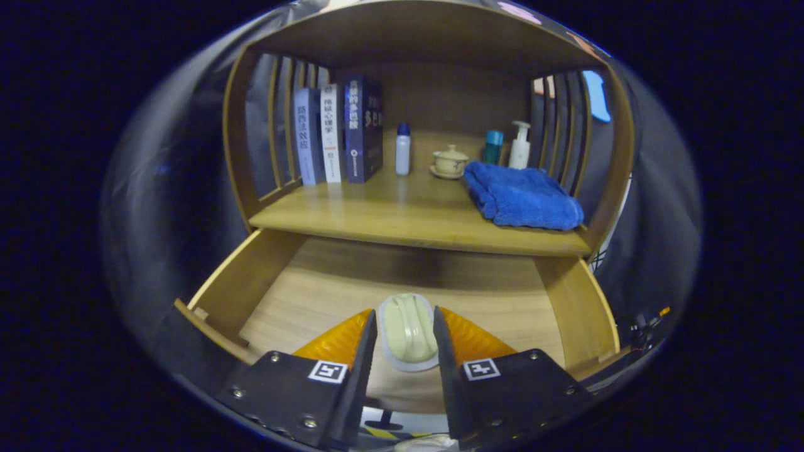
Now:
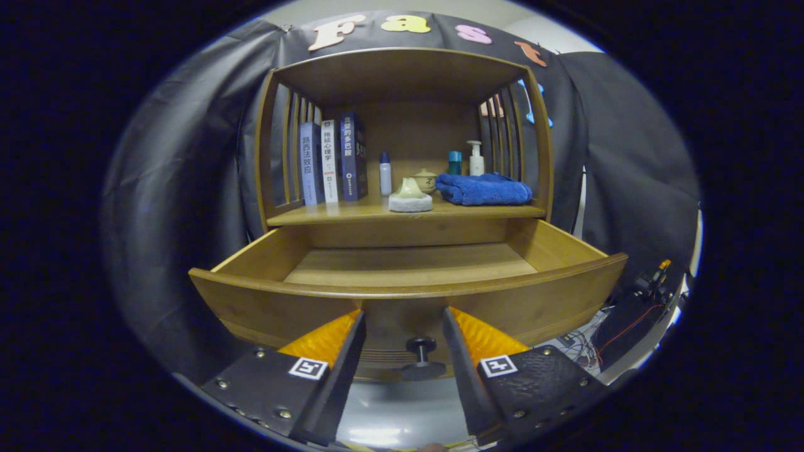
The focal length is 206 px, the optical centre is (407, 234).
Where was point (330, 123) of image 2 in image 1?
[332, 88]
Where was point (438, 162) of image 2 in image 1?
[473, 138]
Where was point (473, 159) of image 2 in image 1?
[517, 145]
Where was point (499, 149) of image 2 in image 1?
[552, 138]
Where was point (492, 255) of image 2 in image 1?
[511, 278]
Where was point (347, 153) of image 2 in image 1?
[352, 125]
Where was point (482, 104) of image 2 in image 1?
[537, 80]
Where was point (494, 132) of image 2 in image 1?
[550, 115]
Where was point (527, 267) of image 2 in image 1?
[545, 304]
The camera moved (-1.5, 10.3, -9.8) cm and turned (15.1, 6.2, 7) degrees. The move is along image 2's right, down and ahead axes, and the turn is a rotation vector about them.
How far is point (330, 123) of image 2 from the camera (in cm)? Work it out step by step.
Same point in image 1: (332, 88)
Lens distortion: too large to triangulate
Depth ≈ 42.8 cm
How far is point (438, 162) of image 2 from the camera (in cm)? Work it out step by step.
Same point in image 1: (473, 138)
Lens distortion: too large to triangulate
Depth ≈ 62.8 cm
